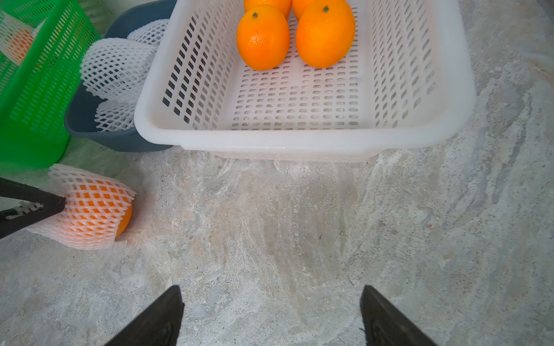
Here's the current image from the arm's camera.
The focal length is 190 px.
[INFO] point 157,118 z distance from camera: 19.1 centimetres
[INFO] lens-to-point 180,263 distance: 24.1 centimetres
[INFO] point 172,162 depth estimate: 29.4 centimetres
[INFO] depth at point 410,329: 6.6 centimetres
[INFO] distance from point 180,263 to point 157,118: 16.0 centimetres
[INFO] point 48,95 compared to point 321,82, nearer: point 321,82
